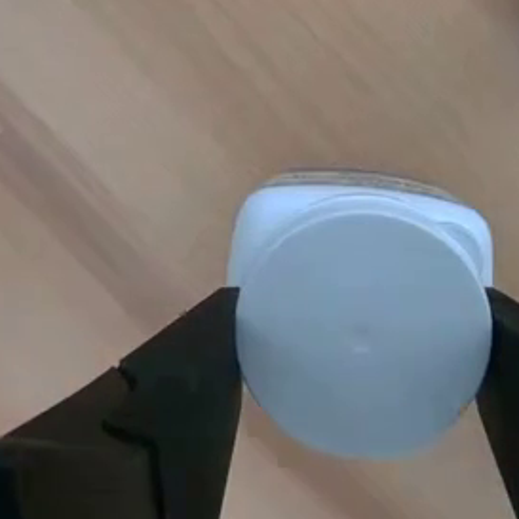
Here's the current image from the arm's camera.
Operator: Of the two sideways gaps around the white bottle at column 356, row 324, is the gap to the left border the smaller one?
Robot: no
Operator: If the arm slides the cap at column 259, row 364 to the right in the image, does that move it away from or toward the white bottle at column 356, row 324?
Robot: toward
